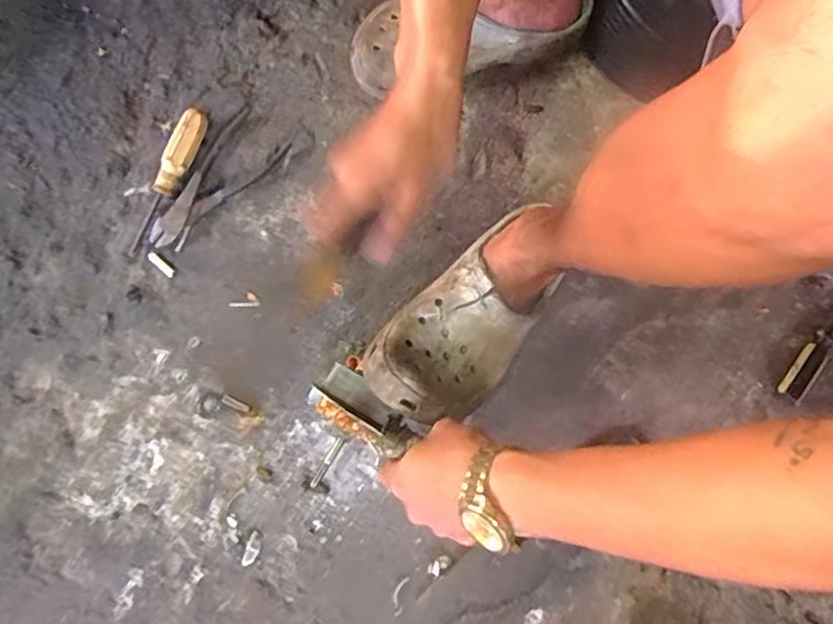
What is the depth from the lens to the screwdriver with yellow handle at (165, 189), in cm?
63.4
